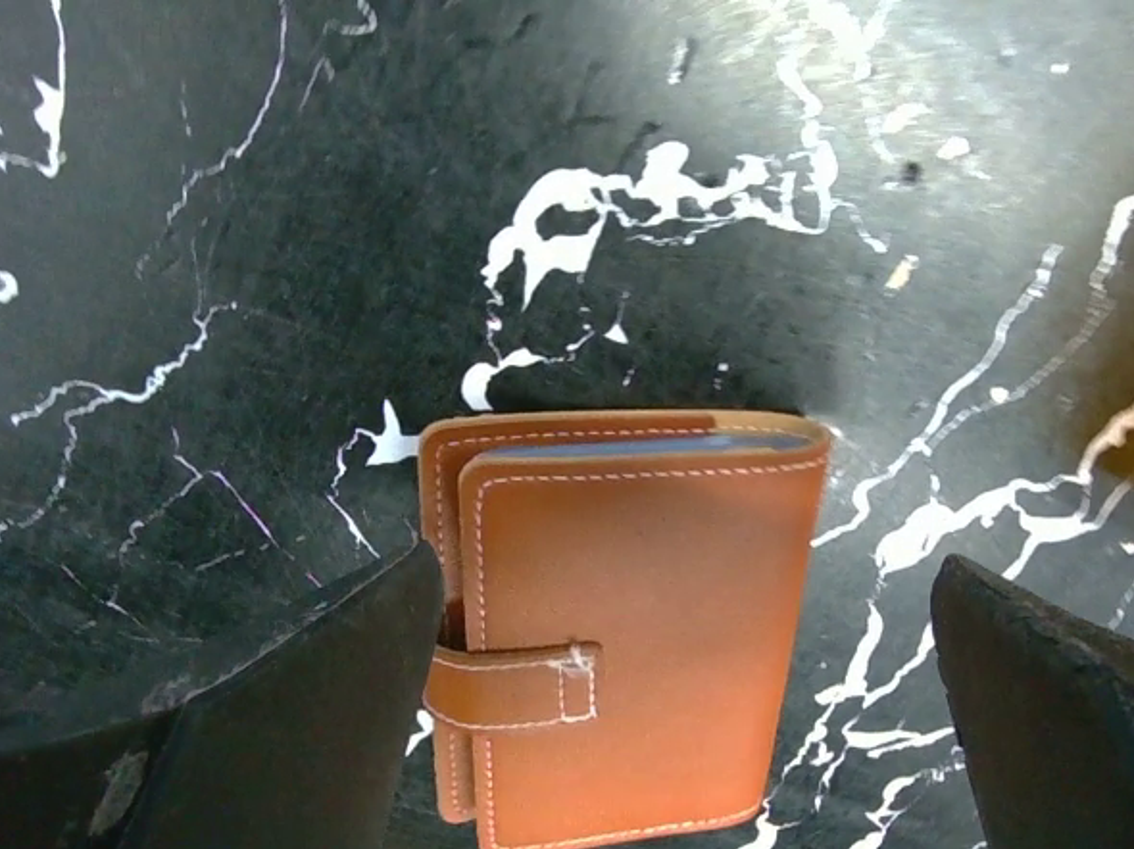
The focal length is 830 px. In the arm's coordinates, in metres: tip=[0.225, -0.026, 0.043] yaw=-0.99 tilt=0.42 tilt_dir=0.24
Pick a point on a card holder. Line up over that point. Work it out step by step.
Card holder: pixel (633, 615)
Going straight down, the gripper lands at: (671, 535)
Gap right in the picture ≈ -0.008 m
Gap up in the picture ≈ -0.018 m
Picture right, in the arm's axes = (cos(yaw), sin(yaw)) = (cos(-0.99), sin(-0.99)) = (0.549, -0.836)
Picture up, in the arm's axes = (-sin(yaw), cos(yaw)) = (0.836, 0.549)
Move = gap right · picture right + gap up · picture up = -0.008 · (0.549, -0.836) + (-0.018) · (0.836, 0.549) = (-0.019, -0.003) m
Target = tip + move = (0.225, -0.026) + (-0.019, -0.003) = (0.206, -0.029) m
Length of the move = √((-0.019)² + (-0.003)²) = 0.019 m
Lined up already (within 0.02 m)? 0.019 < 0.02, so yes
